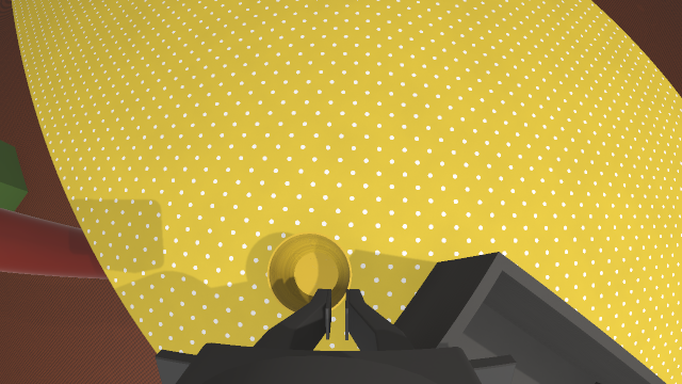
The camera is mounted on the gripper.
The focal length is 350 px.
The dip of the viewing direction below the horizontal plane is 76 degrees.
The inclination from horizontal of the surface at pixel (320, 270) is 0 degrees.
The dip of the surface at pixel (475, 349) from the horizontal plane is 0 degrees.
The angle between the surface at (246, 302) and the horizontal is 0 degrees.
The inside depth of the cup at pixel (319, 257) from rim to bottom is 4cm.
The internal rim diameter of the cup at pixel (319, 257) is 5cm.
